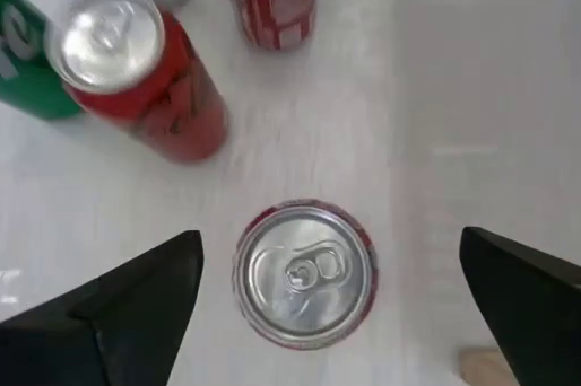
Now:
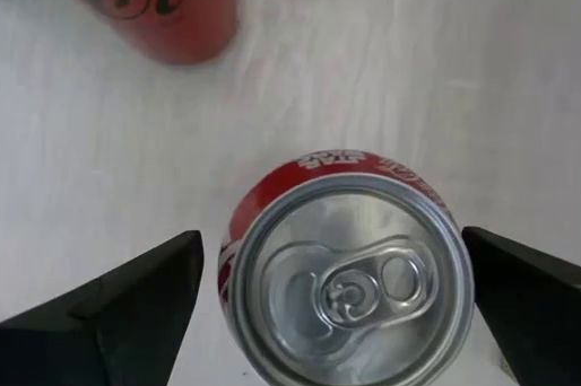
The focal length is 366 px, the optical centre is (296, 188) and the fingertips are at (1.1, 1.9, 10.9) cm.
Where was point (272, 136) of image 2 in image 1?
[256, 203]
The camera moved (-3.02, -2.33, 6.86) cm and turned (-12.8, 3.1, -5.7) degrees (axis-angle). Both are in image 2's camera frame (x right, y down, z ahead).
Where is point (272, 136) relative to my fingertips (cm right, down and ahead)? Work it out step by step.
Same point in image 1: (256, 203)
Lens distortion: small
Corrected for the turn = (256, 203) rotated by (12.8, -3.1, 5.7) degrees = (238, 115)
Disparity in x = 238 - 272 = -34 px
Pixels from centre = 238 - 296 = -58 px
Depth = (focal length * move right - pixels from centre * move ahead) / disparity = (366 * (-3.02) - (-58) * 6.86) / (-34) = (-1105.32 - (-397.88)) / (-34) = -707.44 / (-34) = 20.8 cm
Right of the camera = (x - centre x) * depth / focal length = (272 - 296) * 20.8 / 366 = -1.4 cm
Down from the camera = (y - centre y) * depth / focal length = (136 - 188) * 20.8 / 366 = -3.0 cm
Offset = (right, down, depth) - fingertips = (-1.4, -3.0, 20.8) - (1.1, 1.9, 10.9) = (-2.5, -4.9, 9.9) cm
Between the fingers? no
